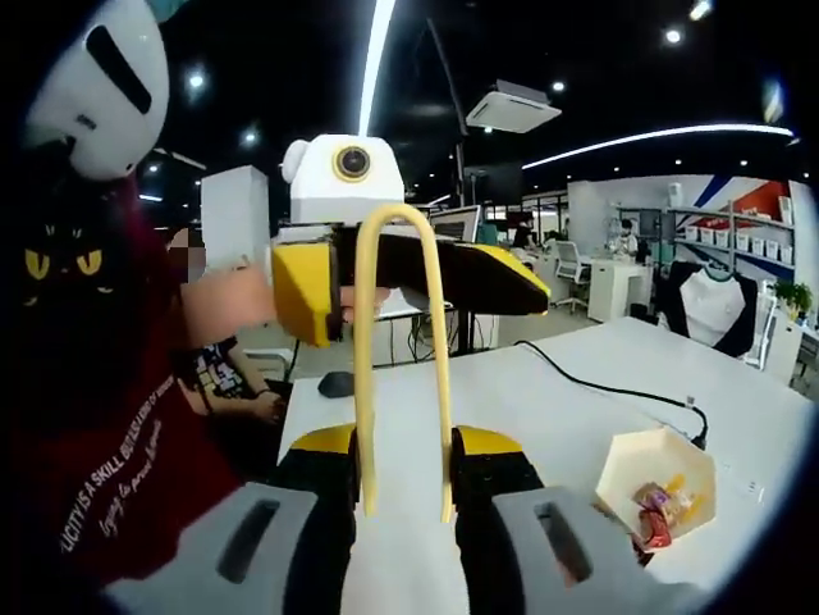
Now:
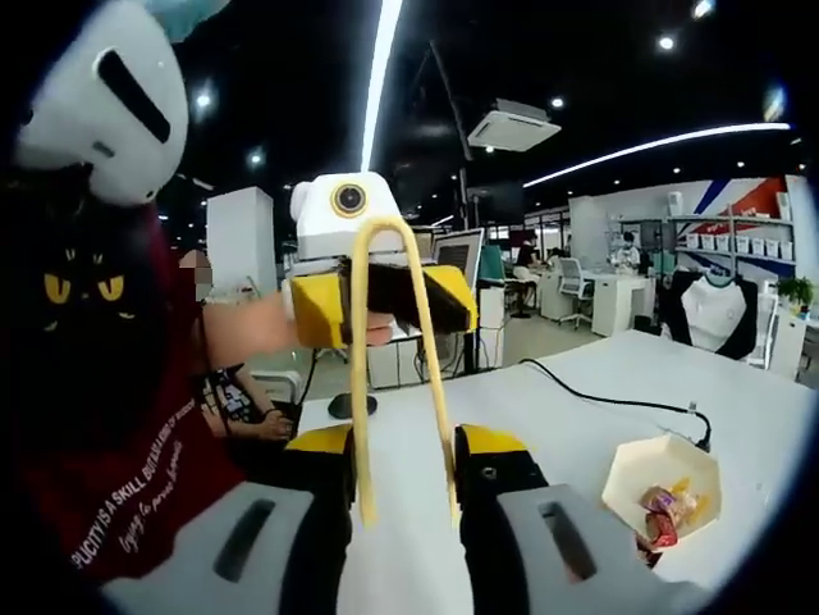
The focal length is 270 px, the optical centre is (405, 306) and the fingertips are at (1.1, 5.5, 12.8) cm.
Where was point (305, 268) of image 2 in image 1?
[293, 234]
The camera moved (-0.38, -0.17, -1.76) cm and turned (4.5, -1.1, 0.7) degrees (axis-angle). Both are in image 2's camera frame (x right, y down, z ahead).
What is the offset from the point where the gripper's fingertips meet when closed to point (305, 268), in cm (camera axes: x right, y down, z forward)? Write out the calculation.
Match in image 1: (293, 234)
Lens distortion: too large to triangulate
Depth by eye ≈ 17.8 cm
Right of the camera ≈ -7.0 cm
Down from the camera ≈ -2.6 cm
From the fingertips = (right, down, depth) - fingertips = (-7.0, -2.6, 17.8) - (1.1, 5.5, 12.8) = (-8.1, -8.1, 5.0) cm
Between the fingers? no
